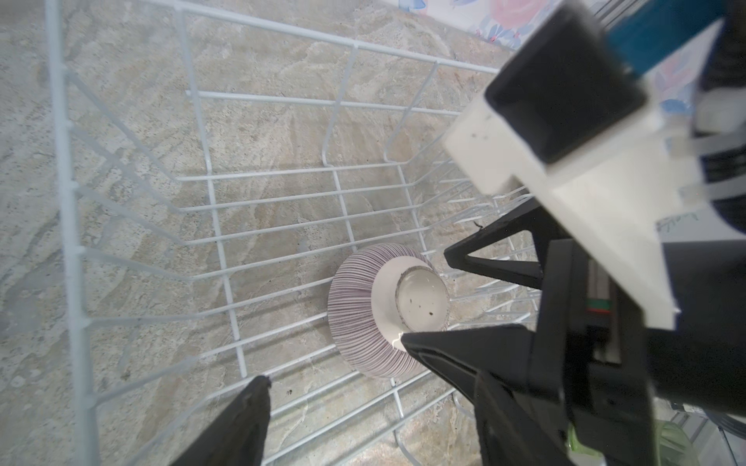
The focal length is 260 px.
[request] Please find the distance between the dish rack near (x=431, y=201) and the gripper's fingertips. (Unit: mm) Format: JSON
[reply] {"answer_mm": 273}
